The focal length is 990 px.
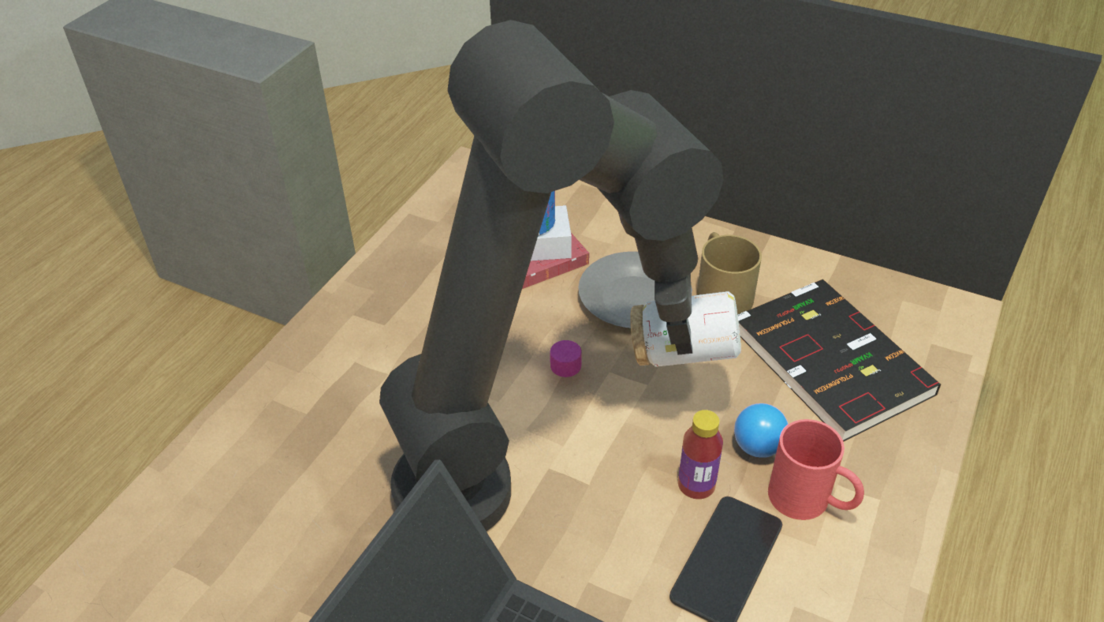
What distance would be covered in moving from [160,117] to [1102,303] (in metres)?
2.569

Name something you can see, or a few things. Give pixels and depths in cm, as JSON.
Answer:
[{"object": "mug", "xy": [730, 260], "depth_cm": 144.8}, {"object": "jar", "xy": [705, 331], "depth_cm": 116.4}]

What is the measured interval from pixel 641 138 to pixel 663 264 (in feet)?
0.596

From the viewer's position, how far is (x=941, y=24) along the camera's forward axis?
4.560 ft

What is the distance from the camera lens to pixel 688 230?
1072mm

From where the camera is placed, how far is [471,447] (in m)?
1.065

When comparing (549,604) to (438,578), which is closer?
(438,578)

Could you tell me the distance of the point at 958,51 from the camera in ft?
4.552

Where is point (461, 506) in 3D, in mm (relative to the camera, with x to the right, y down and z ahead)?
(-95, 206, 1044)

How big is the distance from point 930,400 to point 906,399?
0.049 m

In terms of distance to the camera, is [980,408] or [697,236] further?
[980,408]

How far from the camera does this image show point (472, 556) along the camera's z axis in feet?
3.457

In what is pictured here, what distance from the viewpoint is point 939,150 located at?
1.494 metres

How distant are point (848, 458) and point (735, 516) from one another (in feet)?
0.587

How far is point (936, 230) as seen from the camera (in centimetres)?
158.4

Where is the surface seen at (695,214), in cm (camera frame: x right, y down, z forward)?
(14.8, -9.9, 101.7)

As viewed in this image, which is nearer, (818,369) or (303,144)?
(818,369)

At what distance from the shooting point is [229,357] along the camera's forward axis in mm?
2675
